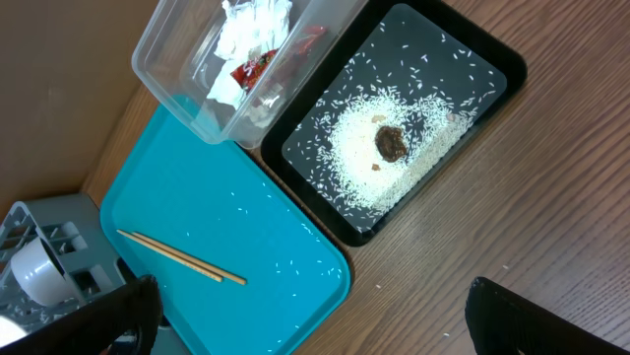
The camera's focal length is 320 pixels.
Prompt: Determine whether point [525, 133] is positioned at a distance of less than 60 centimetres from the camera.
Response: yes

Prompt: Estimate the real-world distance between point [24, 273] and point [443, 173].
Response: 61.8 centimetres

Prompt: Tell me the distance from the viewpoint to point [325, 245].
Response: 42.9 centimetres

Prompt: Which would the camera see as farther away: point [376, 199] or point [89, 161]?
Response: point [89, 161]

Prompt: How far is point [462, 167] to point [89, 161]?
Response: 63.1 centimetres

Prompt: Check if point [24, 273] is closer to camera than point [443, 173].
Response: no

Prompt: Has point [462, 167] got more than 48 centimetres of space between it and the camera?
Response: no

